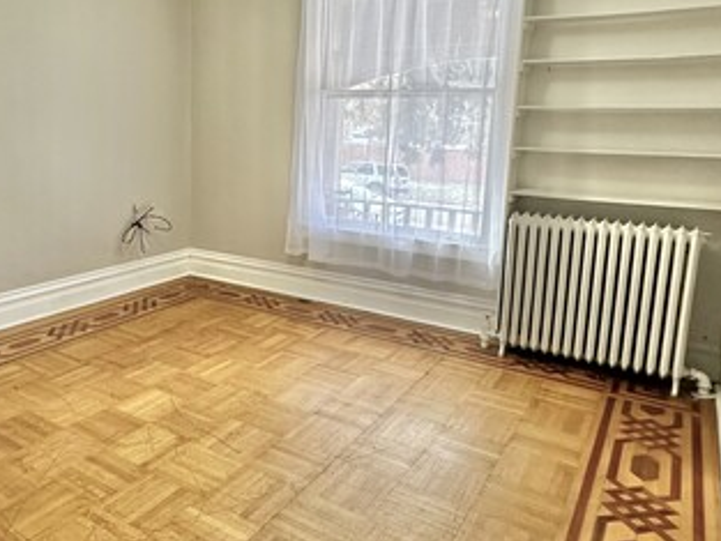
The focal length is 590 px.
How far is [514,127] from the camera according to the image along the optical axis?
3421 millimetres

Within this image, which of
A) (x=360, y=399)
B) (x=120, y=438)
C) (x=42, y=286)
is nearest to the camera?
(x=120, y=438)

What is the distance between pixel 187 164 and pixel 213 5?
4.03ft

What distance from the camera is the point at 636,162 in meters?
3.32

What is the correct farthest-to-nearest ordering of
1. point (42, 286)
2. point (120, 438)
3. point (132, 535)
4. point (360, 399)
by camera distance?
point (42, 286), point (360, 399), point (120, 438), point (132, 535)

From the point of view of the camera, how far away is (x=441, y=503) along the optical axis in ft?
7.27

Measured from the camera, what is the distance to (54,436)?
7.45 ft

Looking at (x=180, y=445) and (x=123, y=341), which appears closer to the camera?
(x=180, y=445)

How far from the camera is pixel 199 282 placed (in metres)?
4.55

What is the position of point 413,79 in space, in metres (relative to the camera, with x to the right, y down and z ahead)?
(0.28, -1.15, 3.60)

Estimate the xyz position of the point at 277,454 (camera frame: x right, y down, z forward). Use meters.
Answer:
(-0.35, 0.71, 2.37)

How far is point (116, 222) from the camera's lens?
3959 mm

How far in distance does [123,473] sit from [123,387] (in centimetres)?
70

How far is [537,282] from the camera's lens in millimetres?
3433

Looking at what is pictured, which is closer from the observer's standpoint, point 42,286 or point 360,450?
point 360,450

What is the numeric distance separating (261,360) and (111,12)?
2518 millimetres

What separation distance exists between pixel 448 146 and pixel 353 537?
230 centimetres

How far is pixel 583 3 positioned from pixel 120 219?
3.12m

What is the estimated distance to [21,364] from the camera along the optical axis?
284cm

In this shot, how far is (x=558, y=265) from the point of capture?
133 inches

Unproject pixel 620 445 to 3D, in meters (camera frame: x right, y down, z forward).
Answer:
(0.99, 0.69, 2.73)

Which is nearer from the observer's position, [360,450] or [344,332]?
[360,450]

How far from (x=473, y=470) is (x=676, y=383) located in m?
1.35
